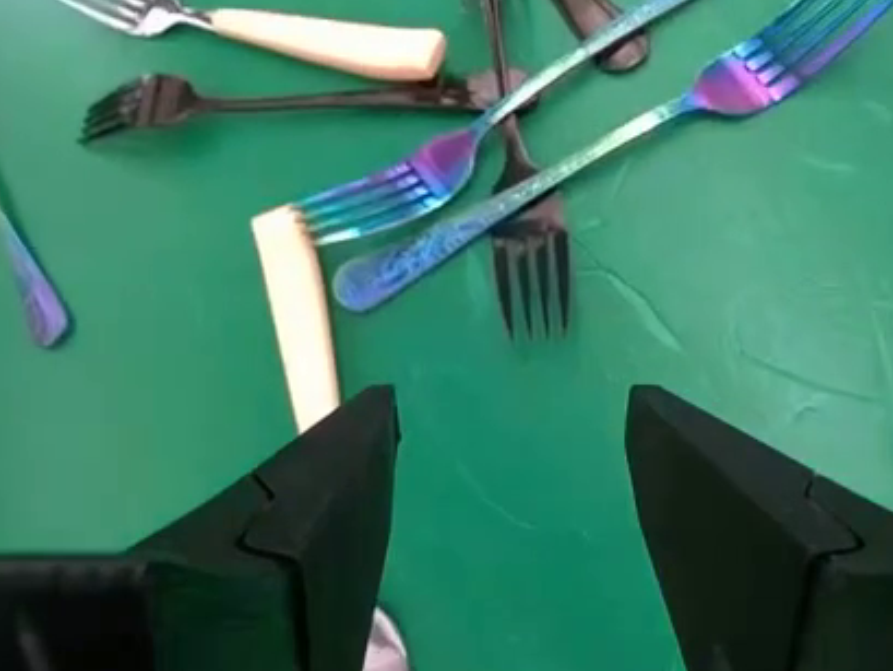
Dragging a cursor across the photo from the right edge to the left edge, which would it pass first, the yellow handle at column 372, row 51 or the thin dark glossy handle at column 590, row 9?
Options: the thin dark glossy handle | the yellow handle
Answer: the thin dark glossy handle
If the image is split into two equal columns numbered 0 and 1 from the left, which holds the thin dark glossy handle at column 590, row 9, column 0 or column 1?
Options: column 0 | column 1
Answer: column 1
